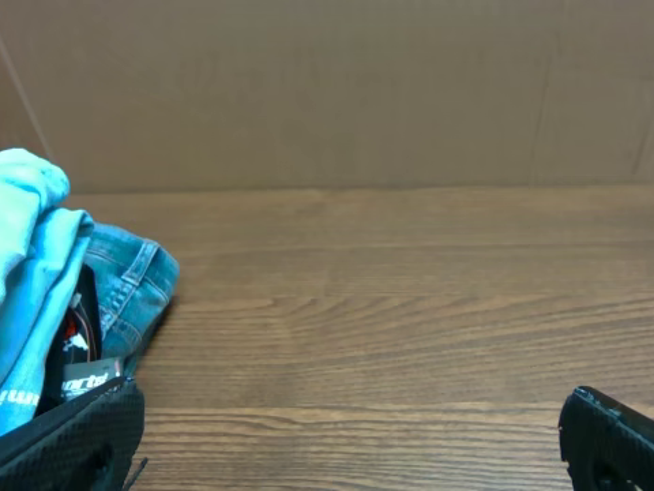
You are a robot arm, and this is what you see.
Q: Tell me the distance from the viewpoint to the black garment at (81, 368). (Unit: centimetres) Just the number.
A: 26.0
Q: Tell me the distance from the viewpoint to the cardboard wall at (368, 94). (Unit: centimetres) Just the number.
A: 55.4
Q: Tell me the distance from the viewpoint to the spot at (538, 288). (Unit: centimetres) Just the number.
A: 39.4
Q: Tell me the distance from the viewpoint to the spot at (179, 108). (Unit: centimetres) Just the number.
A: 58.5
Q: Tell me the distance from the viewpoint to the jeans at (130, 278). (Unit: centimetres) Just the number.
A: 34.6
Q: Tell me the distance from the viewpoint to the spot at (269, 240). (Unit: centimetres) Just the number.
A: 50.2
